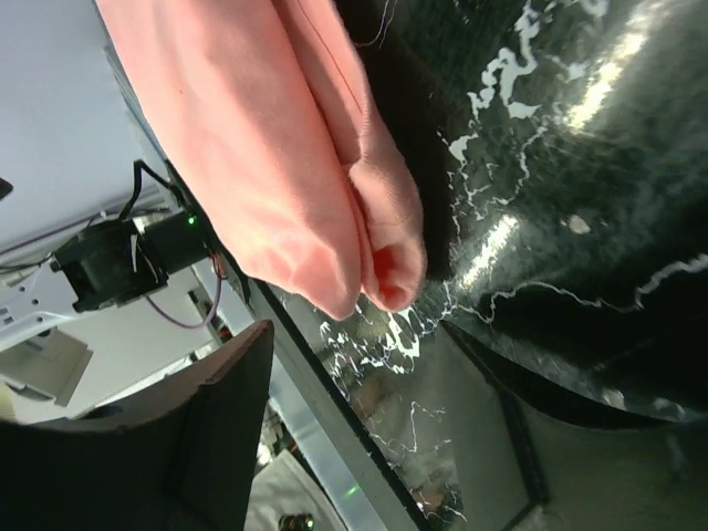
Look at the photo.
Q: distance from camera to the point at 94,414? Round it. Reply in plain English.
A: 7 cm.
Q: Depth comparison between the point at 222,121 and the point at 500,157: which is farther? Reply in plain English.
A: The more distant is the point at 222,121.
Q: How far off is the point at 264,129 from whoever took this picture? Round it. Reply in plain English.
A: About 14 cm from the camera.
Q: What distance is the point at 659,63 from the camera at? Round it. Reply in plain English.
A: 7 cm or so.
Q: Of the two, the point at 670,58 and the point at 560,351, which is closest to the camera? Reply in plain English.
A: Looks like the point at 670,58.
